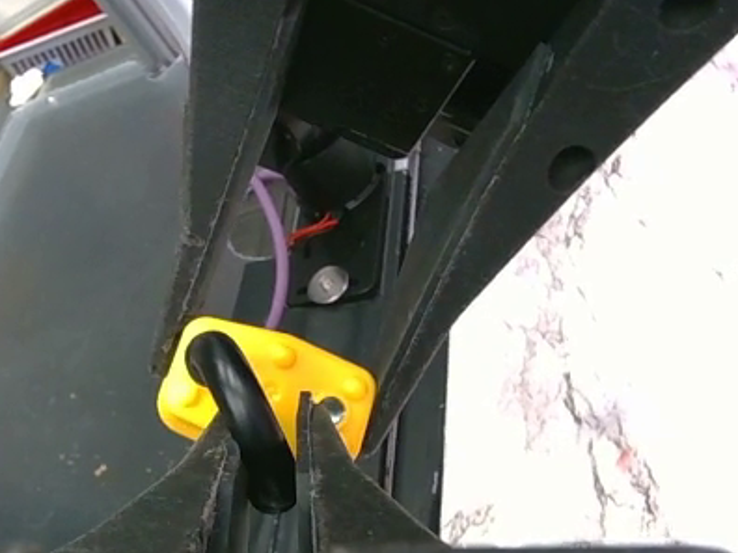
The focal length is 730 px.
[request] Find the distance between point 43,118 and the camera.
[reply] 848 mm
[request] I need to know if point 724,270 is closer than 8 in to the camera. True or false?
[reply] false
